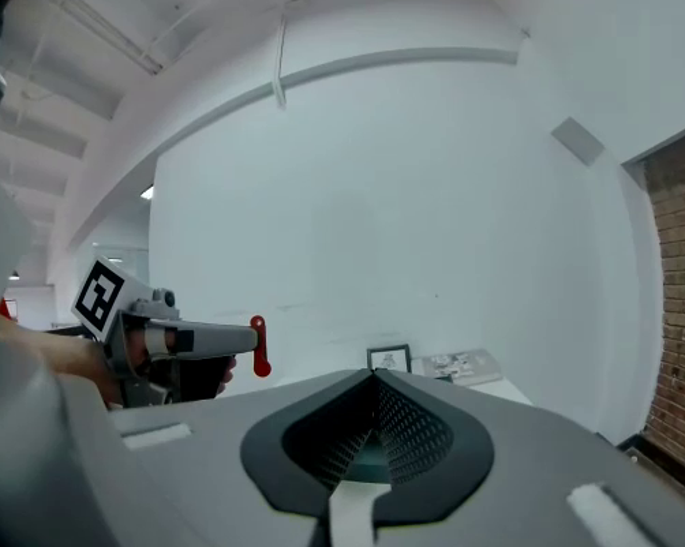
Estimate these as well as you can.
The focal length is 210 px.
(1) I'd like the distance from the camera to the spot at pixel (506, 265).
[A] 77.7 inches
[B] 42.3 inches
[C] 23.0 inches
[D] 142.9 inches
Solution: C
(2) I'd like the distance from the camera to the spot at pixel (444, 268).
[A] 11.8 inches
[B] 17.3 inches
[C] 25.5 inches
[D] 37.5 inches
Solution: C
(3) I'd like the distance from the camera to the spot at pixel (235, 115).
[A] 130.9 inches
[B] 19.0 inches
[C] 68.8 inches
[D] 36.1 inches
Solution: D
(4) I'd like the distance from the camera to the spot at pixel (384, 268).
[A] 50.9 inches
[B] 93.6 inches
[C] 172.3 inches
[D] 27.6 inches
Solution: D
(5) I'd like the distance from the camera to the spot at pixel (269, 318).
[A] 117.3 inches
[B] 61.4 inches
[C] 32.2 inches
[D] 16.9 inches
Solution: C
(6) I'd like the distance from the camera to the spot at pixel (539, 347).
[A] 10.0 inches
[B] 4.7 inches
[C] 2.2 inches
[D] 21.1 inches
Solution: D
(7) Is the spot at pixel (459, 255) less than 43 inches out from the lens?
[A] Yes
[B] No
Solution: A
(8) Please estimate how far the spot at pixel (269, 318) lies from the spot at pixel (506, 265).
[A] 17.4 inches
[B] 36.2 inches
Solution: B
